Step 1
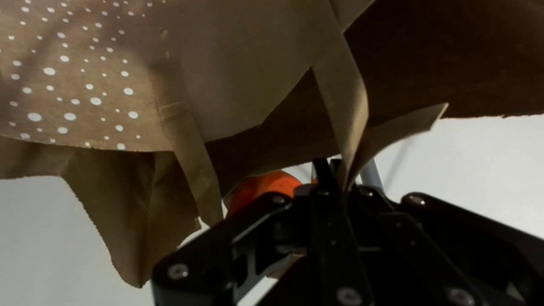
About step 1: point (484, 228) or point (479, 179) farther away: point (479, 179)
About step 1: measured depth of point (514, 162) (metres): 0.642
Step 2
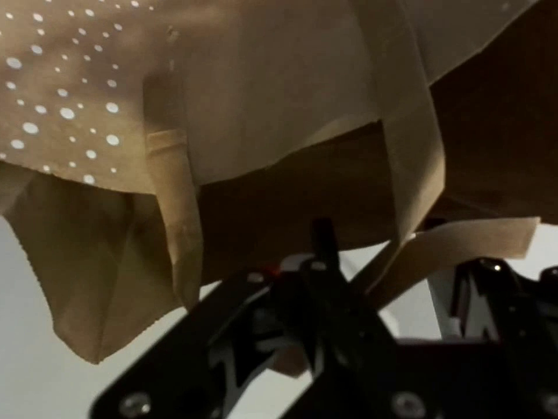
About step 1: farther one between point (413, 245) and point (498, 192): point (498, 192)
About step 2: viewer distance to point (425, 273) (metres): 0.128
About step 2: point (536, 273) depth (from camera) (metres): 0.588
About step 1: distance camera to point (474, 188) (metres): 0.614
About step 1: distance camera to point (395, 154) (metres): 0.675
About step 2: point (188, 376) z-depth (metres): 0.086
